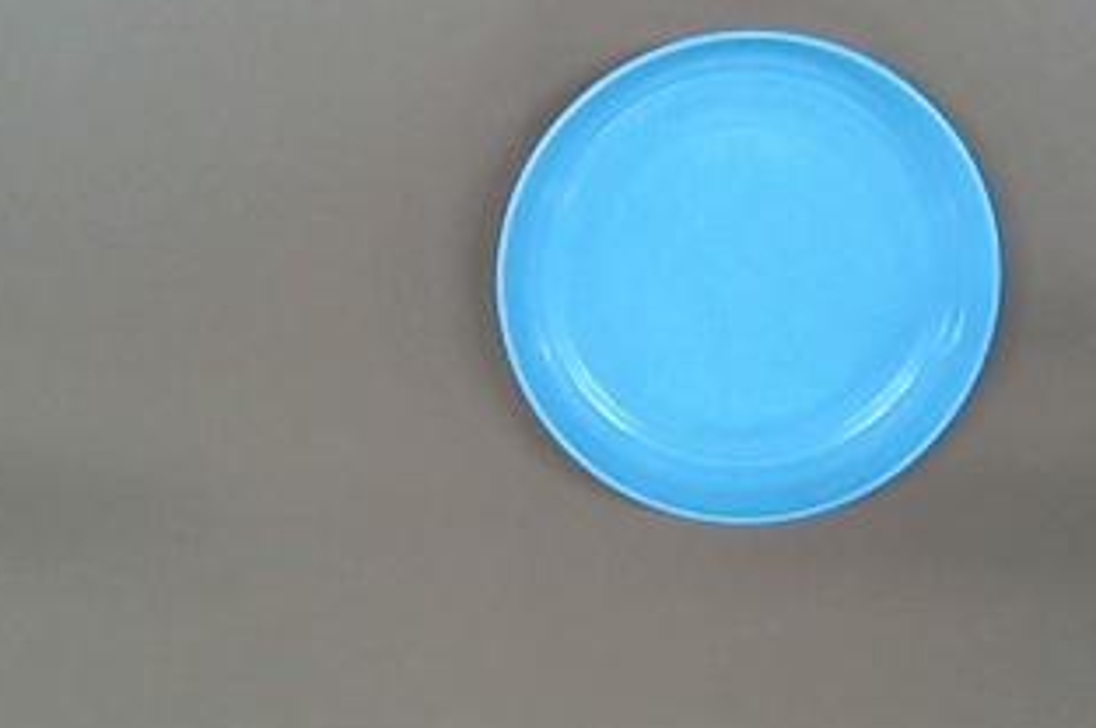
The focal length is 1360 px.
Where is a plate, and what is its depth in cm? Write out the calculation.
Position in the image: (754, 225)
Endpoints: (498, 276), (999, 276)
Apparent size = 999 - 498 = 501 px
Real size ≈ 19.6 cm
Distance from the camera = focal length * real size / apparent size = 1360 * 19.6 / 501 = 53.2 cm
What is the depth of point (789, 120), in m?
0.53
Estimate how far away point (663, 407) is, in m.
0.56
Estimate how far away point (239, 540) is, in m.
0.58
